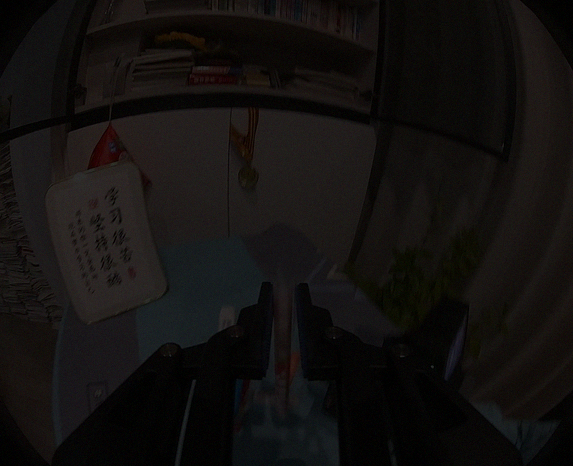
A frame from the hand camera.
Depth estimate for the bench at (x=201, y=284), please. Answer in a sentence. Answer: It's 377 mm away.
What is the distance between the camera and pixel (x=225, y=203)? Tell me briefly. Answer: Approximately 652 mm.
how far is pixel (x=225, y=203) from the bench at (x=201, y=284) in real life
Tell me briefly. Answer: Best guess: 332 mm.
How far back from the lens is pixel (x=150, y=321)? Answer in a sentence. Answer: The camera is 282 mm from pixel (x=150, y=321).
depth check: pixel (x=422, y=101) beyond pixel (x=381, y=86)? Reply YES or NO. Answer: NO.
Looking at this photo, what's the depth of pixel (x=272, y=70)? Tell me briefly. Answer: Around 653 mm.
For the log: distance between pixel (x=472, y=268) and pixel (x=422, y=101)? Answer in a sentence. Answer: It comes to 555 mm.
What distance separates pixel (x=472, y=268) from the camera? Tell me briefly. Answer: About 492 mm.
